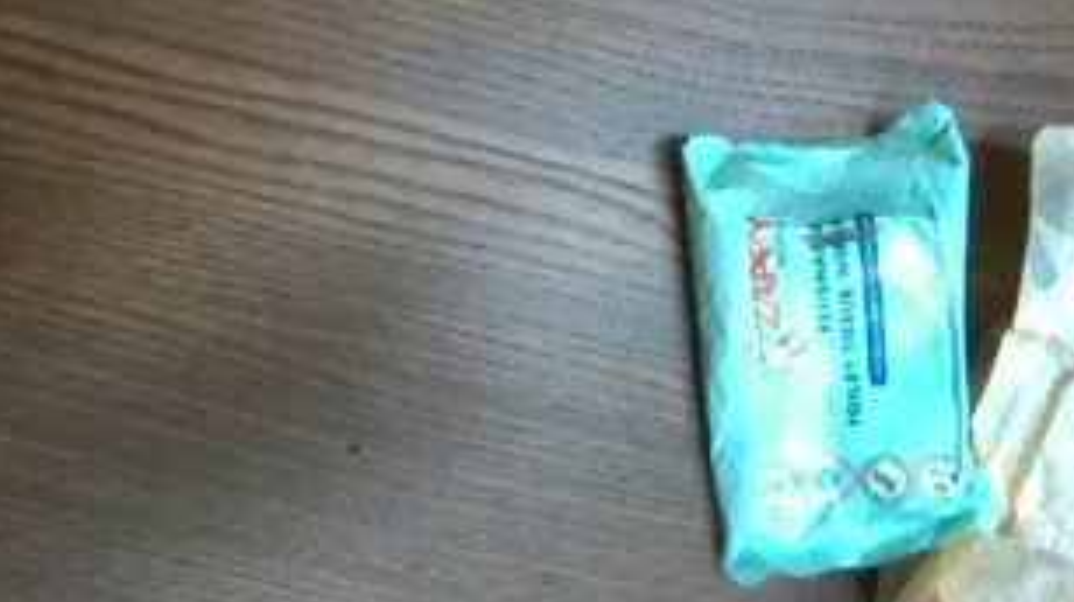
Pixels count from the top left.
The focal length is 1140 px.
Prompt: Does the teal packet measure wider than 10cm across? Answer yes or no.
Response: no

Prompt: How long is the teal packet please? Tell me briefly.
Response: The real-world length of the teal packet comes to approximately 11.9cm.

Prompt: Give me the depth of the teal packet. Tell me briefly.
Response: The teal packet appears at a camera distance of 30.6cm.

